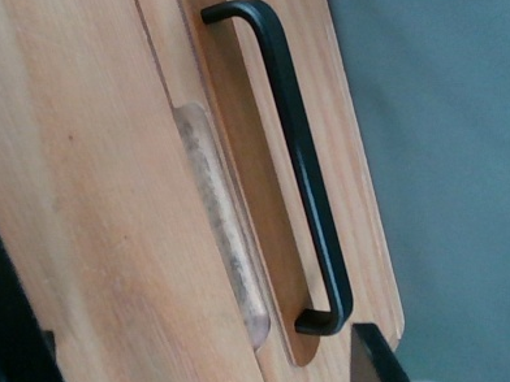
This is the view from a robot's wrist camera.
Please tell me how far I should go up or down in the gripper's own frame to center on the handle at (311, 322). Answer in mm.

down 42

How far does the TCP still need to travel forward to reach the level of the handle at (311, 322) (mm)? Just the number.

95

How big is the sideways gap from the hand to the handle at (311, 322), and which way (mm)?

right 51

